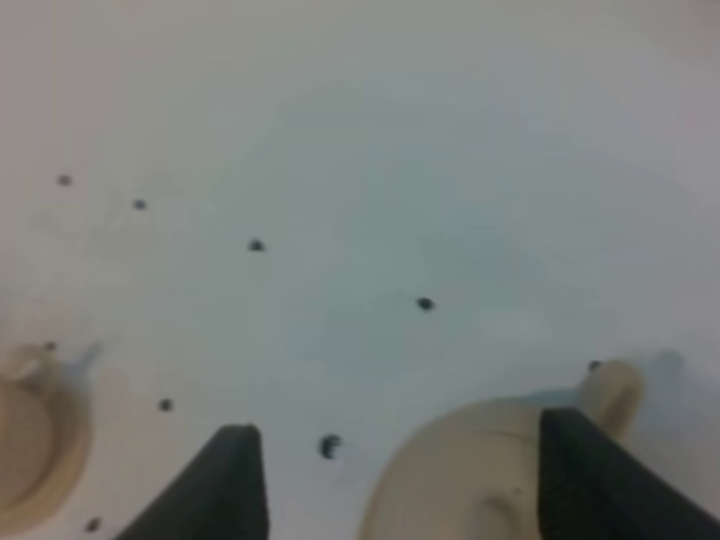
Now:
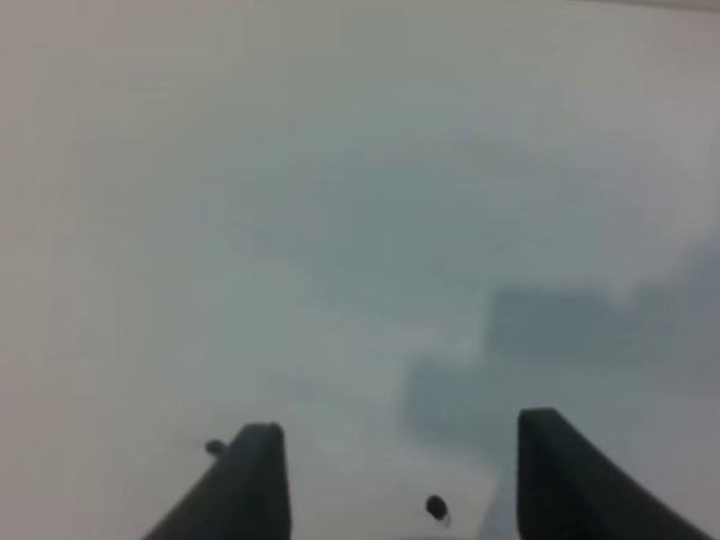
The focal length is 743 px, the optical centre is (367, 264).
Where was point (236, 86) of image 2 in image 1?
[486, 50]
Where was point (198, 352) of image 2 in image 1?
[427, 240]
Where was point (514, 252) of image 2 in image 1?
[701, 200]
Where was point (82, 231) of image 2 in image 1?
[350, 143]
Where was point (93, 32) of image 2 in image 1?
[379, 1]
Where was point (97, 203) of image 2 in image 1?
[364, 125]
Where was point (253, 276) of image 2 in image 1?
[478, 192]
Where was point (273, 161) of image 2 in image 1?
[507, 109]
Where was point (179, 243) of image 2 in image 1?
[423, 161]
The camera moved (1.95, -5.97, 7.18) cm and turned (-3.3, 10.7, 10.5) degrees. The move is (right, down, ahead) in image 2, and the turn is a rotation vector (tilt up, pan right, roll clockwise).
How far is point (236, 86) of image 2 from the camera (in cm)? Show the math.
Match in image 1: (486, 50)
Lens distortion: small
Corrected for the turn = (486, 50) rotated by (3.3, -10.7, -10.5) degrees = (303, -1)
Disparity in y = -1 - 86 = -87 px
Pixels from centre = -1 - 264 = -265 px
Depth = (focal length * move down - pixels from centre * move ahead) / disparity = (743 * (-5.97) - (-265) * 7.18) / (-87) = (-4435.71 - (-1902.7)) / (-87) = -2533.01 / (-87) = 29.1 cm
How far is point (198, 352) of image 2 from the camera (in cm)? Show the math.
Match in image 1: (427, 240)
Lens distortion: small
Corrected for the turn = (427, 240) rotated by (3.3, -10.7, -10.5) degrees = (279, 199)
Disparity in y = 199 - 352 = -153 px
Pixels from centre = 199 - 264 = -65 px
Depth = (focal length * move down - pixels from centre * move ahead) / disparity = (743 * (-5.97) - (-65) * 7.18) / (-153) = (-4435.71 - (-466.7)) / (-153) = -3969.01 / (-153) = 25.9 cm
